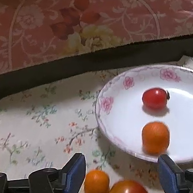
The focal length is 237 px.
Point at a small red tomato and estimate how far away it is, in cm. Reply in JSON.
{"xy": [154, 98], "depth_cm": 31.8}
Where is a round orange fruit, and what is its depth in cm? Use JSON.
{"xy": [155, 138], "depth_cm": 25.2}
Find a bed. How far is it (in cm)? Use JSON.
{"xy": [124, 11], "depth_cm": 36.3}
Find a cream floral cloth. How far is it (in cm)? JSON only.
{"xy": [13, 131], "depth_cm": 31.1}
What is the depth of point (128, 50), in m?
0.393
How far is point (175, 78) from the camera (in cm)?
36.1
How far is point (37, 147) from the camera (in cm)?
28.8
